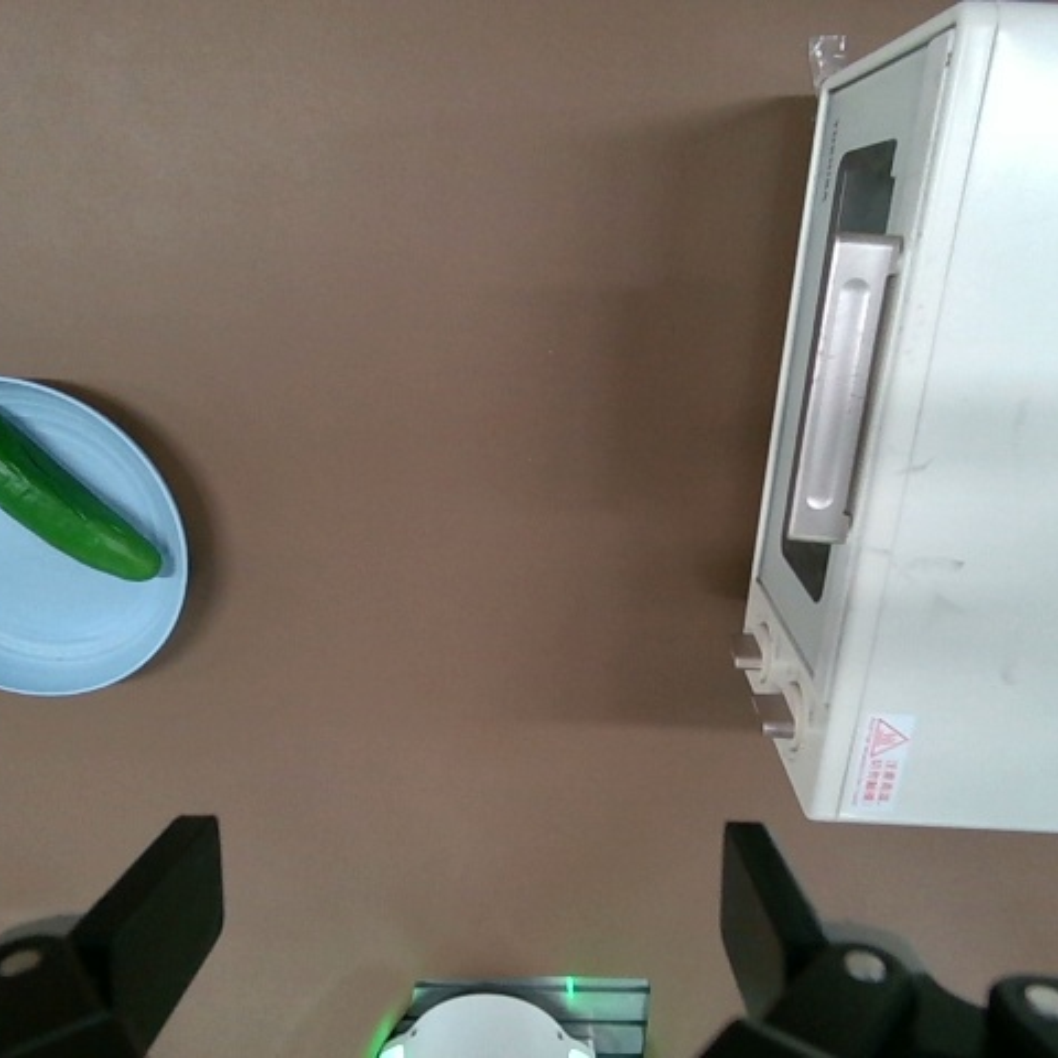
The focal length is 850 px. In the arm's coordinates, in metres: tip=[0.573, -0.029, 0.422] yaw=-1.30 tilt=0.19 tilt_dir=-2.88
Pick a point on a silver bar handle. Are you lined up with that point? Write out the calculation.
Silver bar handle: at (862, 258)
Going straight down, the gripper lands at: (528, 409)
Error right in the picture: about 0.142 m
Error up in the picture: about 0.093 m
Picture right, in the arm's axes = (cos(yaw), sin(yaw)) = (cos(-1.30), sin(-1.30)) = (0.267, -0.964)
Picture up, in the arm's axes = (-sin(yaw), cos(yaw)) = (0.964, 0.267)
Move = error right * picture right + error up * picture up = 0.142 * (0.267, -0.964) + 0.093 * (0.964, 0.267) = (0.128, -0.112) m
Target = tip + move = (0.573, -0.029) + (0.128, -0.112) = (0.701, -0.141) m
Length of the move = sqrt(0.128^2 + (-0.112)^2) = 0.170 m
Lined up (within 0.02 m)? 0.170 >= 0.02, so no
